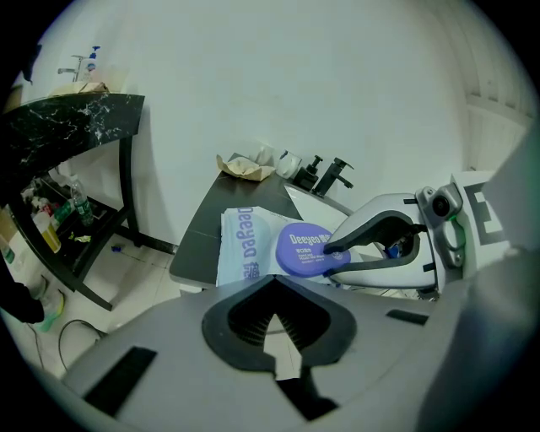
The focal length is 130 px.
<question>Please estimate how far the spot at (x=168, y=201) lies from the spot at (x=361, y=263). Report lengths in inches. Return JSON.</question>
<answer>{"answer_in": 28.1}</answer>
<question>Figure out whether the spot at (x=278, y=180) or the spot at (x=247, y=224) is nearer the camera. Return JSON.</question>
<answer>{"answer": "spot at (x=247, y=224)"}</answer>
<question>Give the pixel coordinates of the round purple lid. Return JSON.</question>
<answer>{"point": [304, 249]}</answer>
